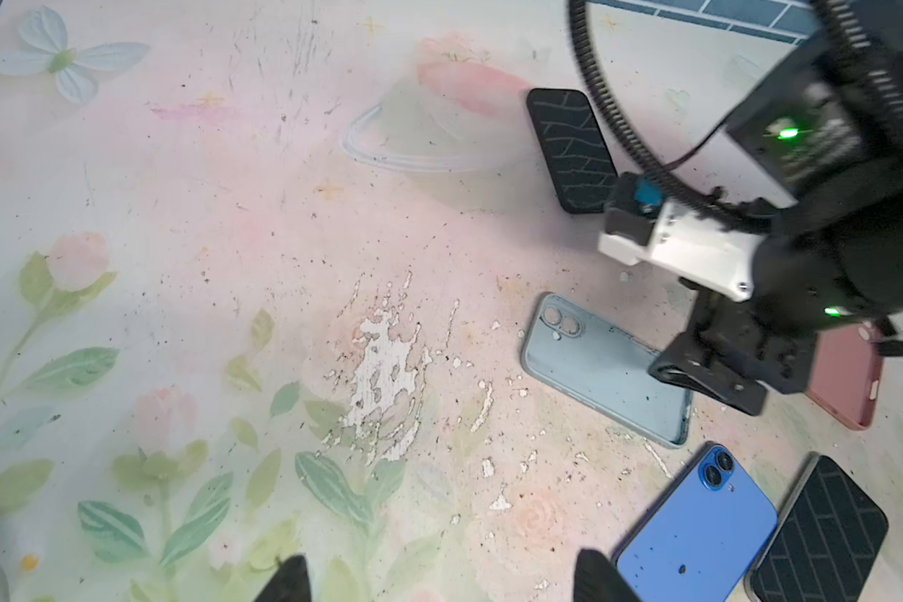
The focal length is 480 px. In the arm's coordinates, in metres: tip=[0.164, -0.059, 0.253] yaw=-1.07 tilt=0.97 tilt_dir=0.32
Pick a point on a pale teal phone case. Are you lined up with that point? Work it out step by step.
Pale teal phone case: pixel (582, 353)
Going straight down, the gripper lands at: (337, 570)
Offset right in the image ≈ 0.193 m
Offset up in the image ≈ 0.150 m
Image right, in the arm's axes = (cos(yaw), sin(yaw)) = (cos(-1.07), sin(-1.07)) = (0.480, -0.877)
Image up, in the arm's axes = (-sin(yaw), cos(yaw)) = (0.877, 0.480)
Move = offset right · image right + offset up · image up = 0.193 · (0.480, -0.877) + 0.150 · (0.877, 0.480) = (0.224, -0.097) m
Goal = tip + move = (0.164, -0.059) + (0.224, -0.097) = (0.388, -0.156) m
Length of the move = √(0.224² + (-0.097)²) = 0.244 m
Lined up (within 0.02 m)? 0.244 ≥ 0.02, so no
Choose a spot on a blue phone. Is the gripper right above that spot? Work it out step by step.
Blue phone: pixel (683, 561)
Going straight down, the gripper lands at: (337, 570)
Offset right in the image ≈ 0.248 m
Offset up in the image ≈ 0.002 m
Image right, in the arm's axes = (cos(yaw), sin(yaw)) = (cos(-1.07), sin(-1.07)) = (0.480, -0.877)
Image up, in the arm's axes = (-sin(yaw), cos(yaw)) = (0.877, 0.480)
Move = offset right · image right + offset up · image up = 0.248 · (0.480, -0.877) + 0.002 · (0.877, 0.480) = (0.121, -0.217) m
Goal = tip + move = (0.164, -0.059) + (0.121, -0.217) = (0.285, -0.276) m
Length of the move = √(0.121² + (-0.217)²) = 0.248 m
Lined up (within 0.02 m)? 0.248 ≥ 0.02, so no
